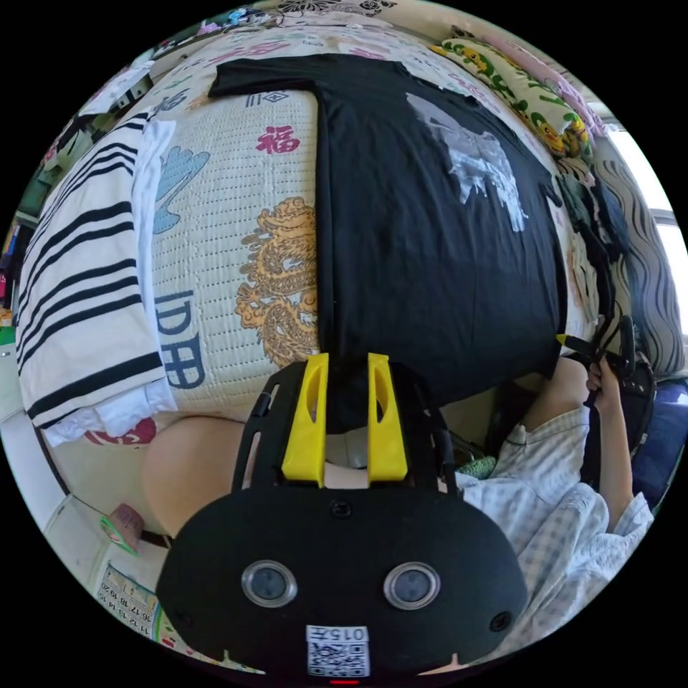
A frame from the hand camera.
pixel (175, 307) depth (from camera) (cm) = 13.3
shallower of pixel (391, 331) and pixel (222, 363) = pixel (222, 363)
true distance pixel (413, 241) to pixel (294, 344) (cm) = 15.6
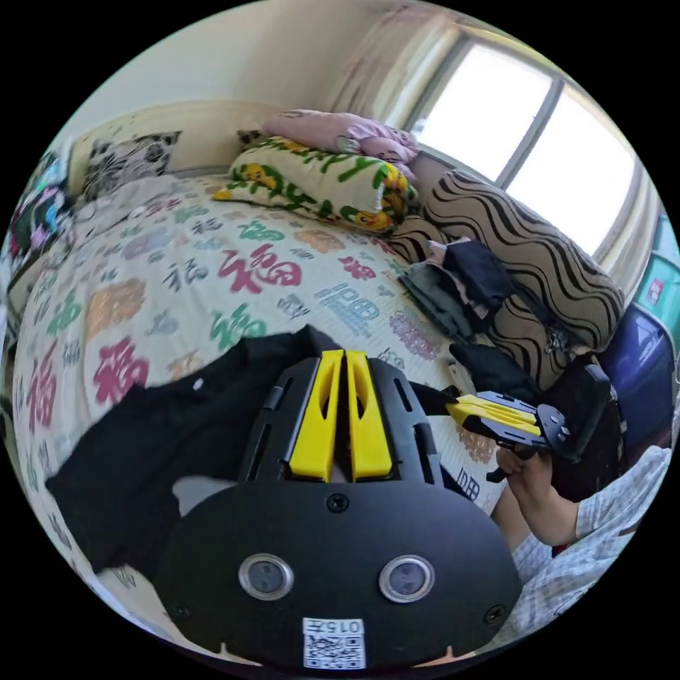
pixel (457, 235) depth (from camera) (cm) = 71.7
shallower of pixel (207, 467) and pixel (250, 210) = pixel (207, 467)
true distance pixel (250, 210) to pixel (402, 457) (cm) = 96.3
